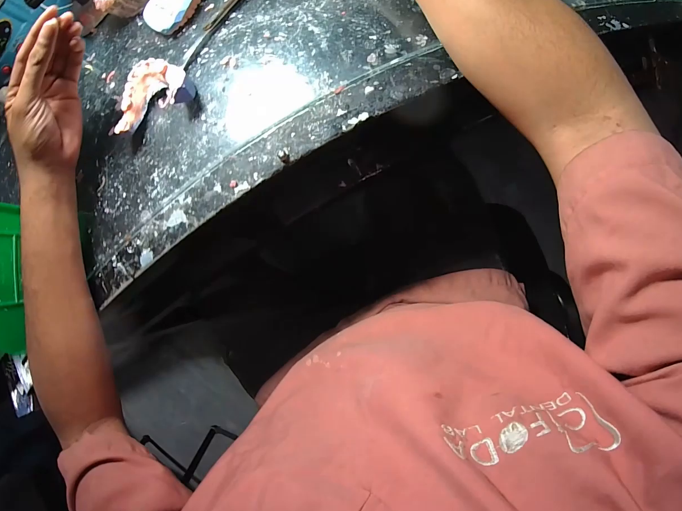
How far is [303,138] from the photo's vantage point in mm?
234

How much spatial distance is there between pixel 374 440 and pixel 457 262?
0.872 ft

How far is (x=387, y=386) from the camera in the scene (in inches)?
8.54

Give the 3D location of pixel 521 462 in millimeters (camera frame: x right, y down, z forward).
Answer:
(83, 97, 124)

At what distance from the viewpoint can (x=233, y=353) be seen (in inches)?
19.38

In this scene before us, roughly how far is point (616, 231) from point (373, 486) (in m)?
0.183

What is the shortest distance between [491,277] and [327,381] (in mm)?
243

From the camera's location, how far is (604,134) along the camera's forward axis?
14.2 centimetres

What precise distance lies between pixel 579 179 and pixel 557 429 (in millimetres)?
132

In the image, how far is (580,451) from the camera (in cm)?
10.6

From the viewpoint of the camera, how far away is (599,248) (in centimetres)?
13.6

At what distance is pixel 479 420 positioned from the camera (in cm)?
16.2

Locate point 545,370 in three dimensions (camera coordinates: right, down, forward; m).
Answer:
(0.119, 0.066, 0.168)

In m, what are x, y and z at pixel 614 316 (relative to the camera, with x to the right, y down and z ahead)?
(0.129, 0.026, 0.124)

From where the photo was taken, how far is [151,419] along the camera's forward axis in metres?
1.094

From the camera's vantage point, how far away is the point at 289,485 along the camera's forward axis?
17.3 centimetres
